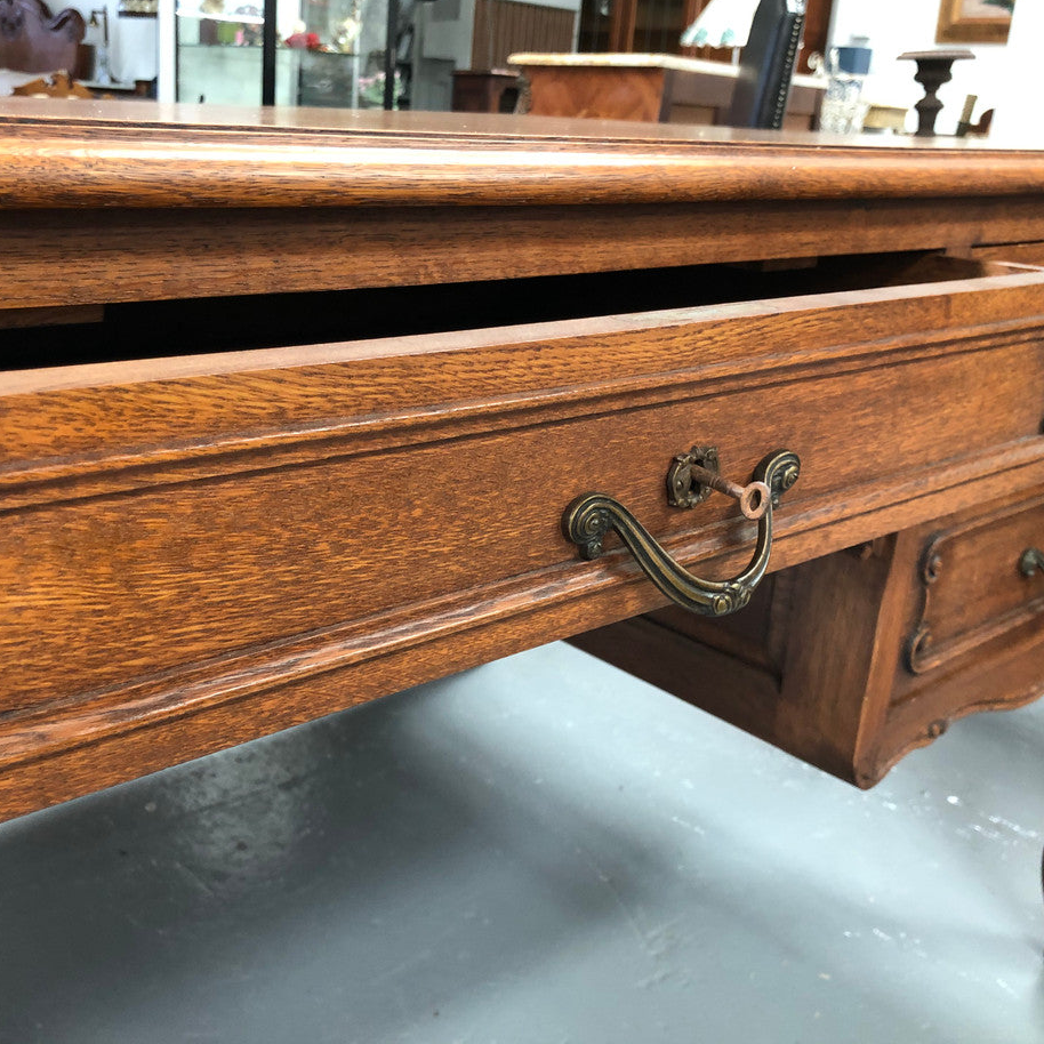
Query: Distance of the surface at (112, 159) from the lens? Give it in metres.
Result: 1.770
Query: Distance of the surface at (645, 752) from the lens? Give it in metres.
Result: 2.799
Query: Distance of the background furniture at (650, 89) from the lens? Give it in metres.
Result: 4.476
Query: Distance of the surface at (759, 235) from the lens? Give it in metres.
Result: 2.011
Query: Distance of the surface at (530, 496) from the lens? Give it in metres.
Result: 1.849
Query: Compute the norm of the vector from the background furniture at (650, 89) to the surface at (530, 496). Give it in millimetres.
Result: 2881
